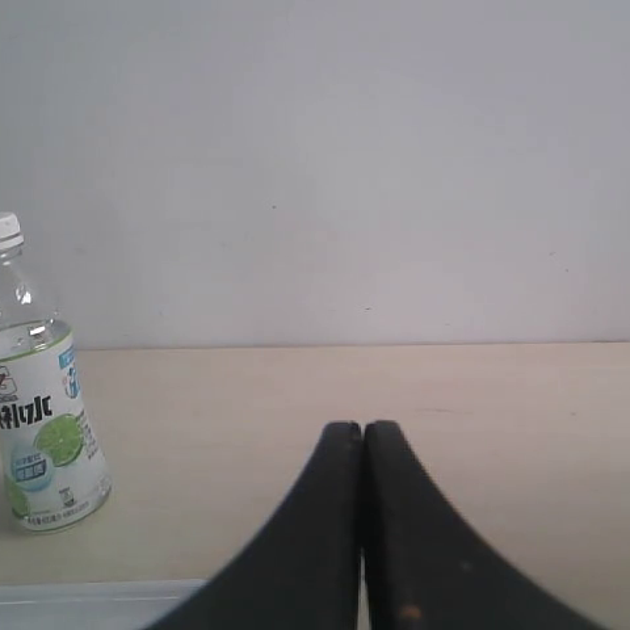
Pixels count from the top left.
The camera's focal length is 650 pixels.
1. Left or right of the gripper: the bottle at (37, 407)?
left
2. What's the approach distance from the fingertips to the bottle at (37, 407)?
around 0.268 meters
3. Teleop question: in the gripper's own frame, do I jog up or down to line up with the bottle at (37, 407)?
down
